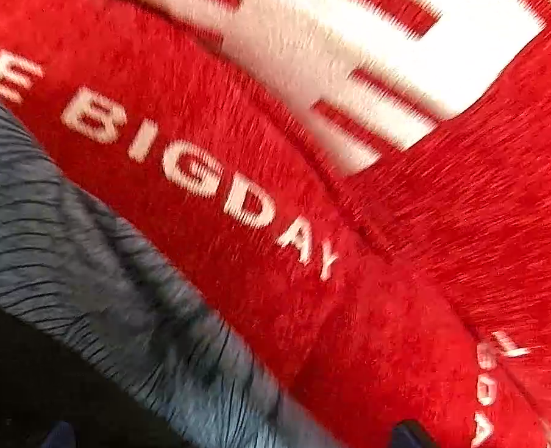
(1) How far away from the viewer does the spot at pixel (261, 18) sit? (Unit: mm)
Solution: Looks like 182 mm.
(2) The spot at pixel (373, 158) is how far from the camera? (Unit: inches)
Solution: The camera is 8.7 in from the spot at pixel (373, 158).
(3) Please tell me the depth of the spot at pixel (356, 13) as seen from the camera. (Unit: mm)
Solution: That's 162 mm.
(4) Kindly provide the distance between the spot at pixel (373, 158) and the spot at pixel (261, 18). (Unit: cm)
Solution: It comes to 10.2 cm.
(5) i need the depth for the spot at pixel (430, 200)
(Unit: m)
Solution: The depth is 0.219 m.
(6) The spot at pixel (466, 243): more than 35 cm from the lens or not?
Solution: No
